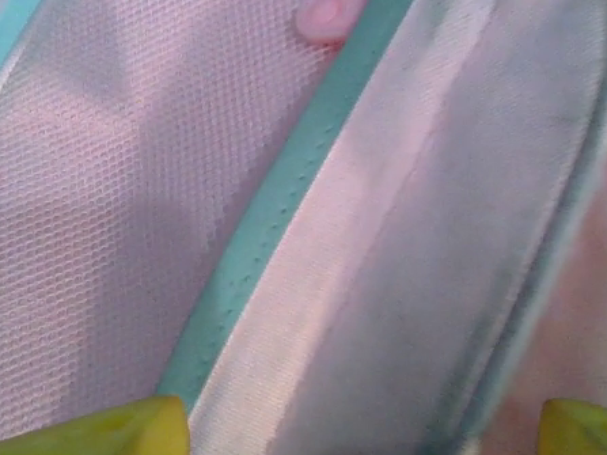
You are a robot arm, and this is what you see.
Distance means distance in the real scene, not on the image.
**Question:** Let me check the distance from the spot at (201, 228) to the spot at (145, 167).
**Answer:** 20 millimeters

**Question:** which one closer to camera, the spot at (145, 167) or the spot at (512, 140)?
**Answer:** The spot at (512, 140)

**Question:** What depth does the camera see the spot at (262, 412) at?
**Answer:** 100 millimeters

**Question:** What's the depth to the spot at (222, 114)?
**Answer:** 117 millimeters

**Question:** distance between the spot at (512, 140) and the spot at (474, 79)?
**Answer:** 15 millimeters

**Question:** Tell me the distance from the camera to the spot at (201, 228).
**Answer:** 113 millimeters

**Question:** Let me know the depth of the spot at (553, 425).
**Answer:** 82 millimeters

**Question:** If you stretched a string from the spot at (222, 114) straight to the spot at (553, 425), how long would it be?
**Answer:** 89 millimeters

